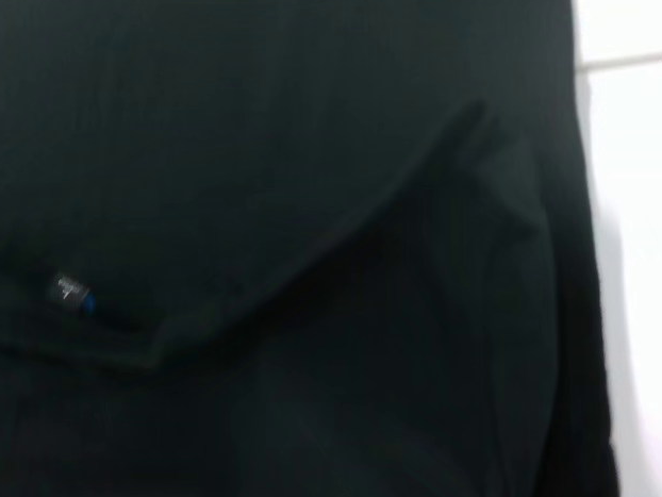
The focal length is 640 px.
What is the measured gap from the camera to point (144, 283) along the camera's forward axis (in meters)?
0.32

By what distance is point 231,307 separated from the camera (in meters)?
0.29

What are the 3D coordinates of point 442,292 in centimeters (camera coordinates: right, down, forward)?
(4.8, 1.9, 28.0)

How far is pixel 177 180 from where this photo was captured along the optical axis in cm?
34.0

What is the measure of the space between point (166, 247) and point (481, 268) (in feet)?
0.51

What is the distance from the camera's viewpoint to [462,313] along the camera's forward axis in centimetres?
27.4

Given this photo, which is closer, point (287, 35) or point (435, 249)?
point (435, 249)

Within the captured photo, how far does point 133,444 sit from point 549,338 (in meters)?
0.18

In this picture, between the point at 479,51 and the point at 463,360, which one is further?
the point at 479,51

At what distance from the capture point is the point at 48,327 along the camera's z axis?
12.58 inches

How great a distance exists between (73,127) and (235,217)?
13.4cm

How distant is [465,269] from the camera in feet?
0.92

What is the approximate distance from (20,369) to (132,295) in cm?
6.4

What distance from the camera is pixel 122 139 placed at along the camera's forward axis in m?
0.37

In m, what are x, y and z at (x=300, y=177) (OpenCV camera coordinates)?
(-0.015, -0.035, 0.319)

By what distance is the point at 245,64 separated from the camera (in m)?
0.36
